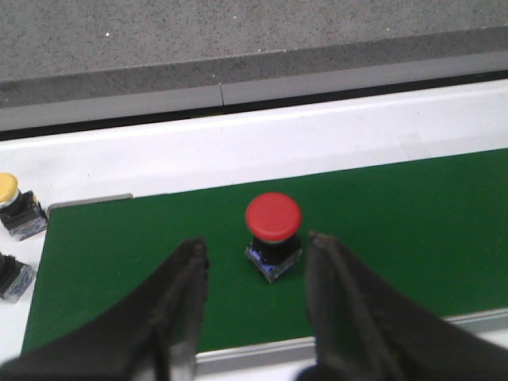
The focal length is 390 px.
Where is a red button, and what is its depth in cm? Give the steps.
Position in the image: (272, 214)
Edges: (246, 216), (301, 216)
Span in pixels = 301 - 246 = 55 px
True span: about 4.0 cm
Distance from the camera = focal length * true span / span in pixels = 390 * 4.0 / 55 = 28.4 cm
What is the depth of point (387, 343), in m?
0.068
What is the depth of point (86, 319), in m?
0.302
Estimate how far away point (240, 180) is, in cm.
45.5
